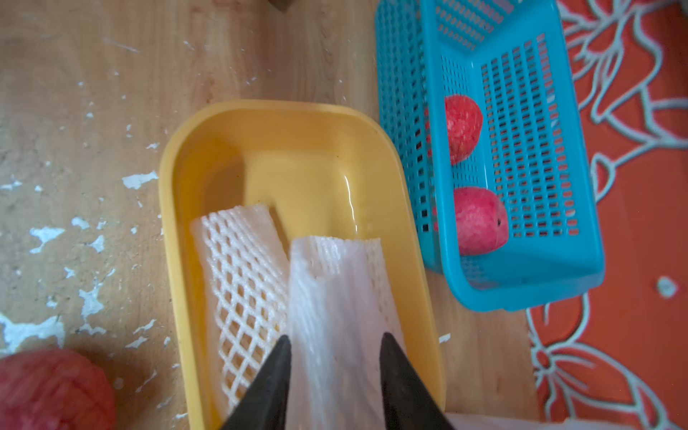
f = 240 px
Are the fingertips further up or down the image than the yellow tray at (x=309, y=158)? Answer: down
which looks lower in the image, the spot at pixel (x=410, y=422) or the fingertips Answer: the spot at pixel (x=410, y=422)
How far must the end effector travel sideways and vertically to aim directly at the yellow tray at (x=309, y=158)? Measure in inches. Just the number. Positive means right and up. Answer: (-1.1, +1.0)
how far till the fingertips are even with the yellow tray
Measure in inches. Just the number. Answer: 6.4
